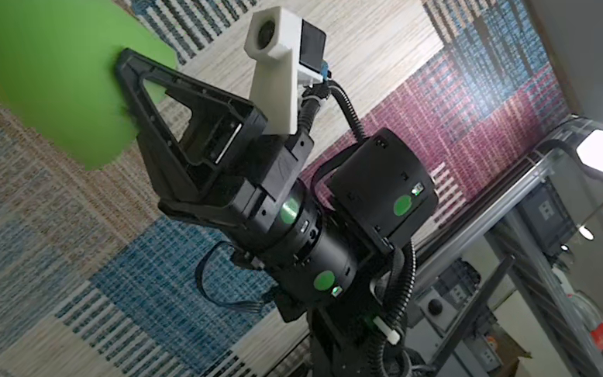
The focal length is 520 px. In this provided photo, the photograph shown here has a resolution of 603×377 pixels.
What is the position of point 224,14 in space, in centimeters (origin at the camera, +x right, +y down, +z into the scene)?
(-9.3, -19.9, 62.5)

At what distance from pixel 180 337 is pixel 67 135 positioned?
20.51 inches

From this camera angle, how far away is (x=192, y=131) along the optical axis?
1.036 ft

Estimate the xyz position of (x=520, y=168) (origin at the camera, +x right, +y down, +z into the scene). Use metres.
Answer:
(0.343, -0.031, 0.806)

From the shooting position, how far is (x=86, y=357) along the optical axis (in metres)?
0.722

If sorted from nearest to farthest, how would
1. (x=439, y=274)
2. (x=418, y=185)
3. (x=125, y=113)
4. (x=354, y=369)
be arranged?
(x=125, y=113) → (x=418, y=185) → (x=354, y=369) → (x=439, y=274)

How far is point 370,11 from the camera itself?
2.197 ft

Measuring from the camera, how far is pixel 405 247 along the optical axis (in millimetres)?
391

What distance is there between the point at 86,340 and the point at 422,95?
0.553m

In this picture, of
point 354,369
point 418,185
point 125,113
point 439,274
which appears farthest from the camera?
point 439,274

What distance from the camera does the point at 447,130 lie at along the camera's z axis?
0.763 metres

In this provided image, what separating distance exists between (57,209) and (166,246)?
5.42 inches

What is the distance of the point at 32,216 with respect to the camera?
2.119 ft

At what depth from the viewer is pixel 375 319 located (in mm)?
374

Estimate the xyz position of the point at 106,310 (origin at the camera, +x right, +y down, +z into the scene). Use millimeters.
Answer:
(-257, 148, 709)

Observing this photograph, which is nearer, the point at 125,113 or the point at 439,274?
the point at 125,113

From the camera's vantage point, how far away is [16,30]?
0.255 meters

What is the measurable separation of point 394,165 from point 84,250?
18.69 inches

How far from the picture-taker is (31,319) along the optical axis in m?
0.686

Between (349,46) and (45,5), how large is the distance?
18.43 inches

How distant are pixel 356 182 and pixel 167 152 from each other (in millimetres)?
131

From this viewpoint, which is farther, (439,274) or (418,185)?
(439,274)
